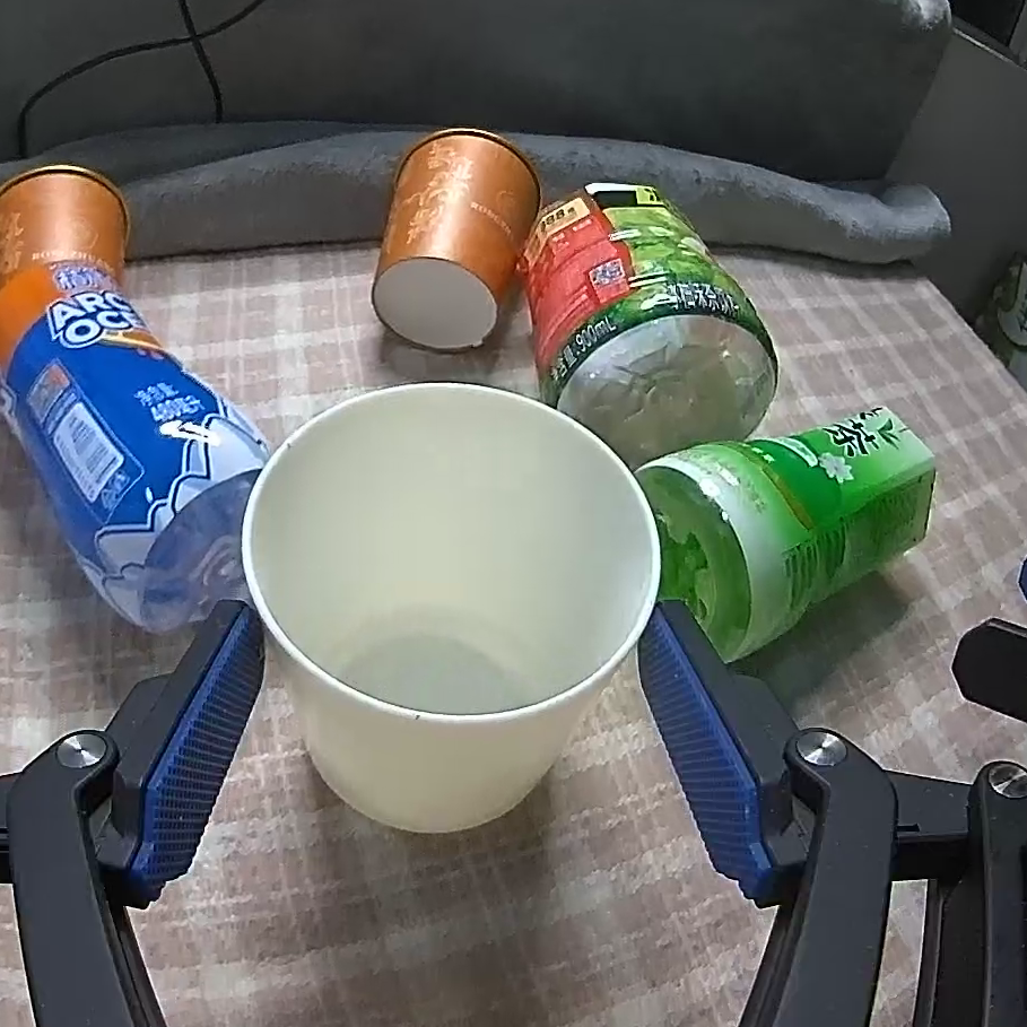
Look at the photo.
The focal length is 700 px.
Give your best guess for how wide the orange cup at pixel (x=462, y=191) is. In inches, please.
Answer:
About 2.2 inches
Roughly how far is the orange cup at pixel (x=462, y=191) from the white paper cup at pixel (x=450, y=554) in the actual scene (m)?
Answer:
About 0.170 metres
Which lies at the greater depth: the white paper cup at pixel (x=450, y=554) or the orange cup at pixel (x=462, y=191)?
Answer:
The orange cup
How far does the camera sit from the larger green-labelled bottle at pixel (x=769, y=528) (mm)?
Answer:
About 173 millimetres
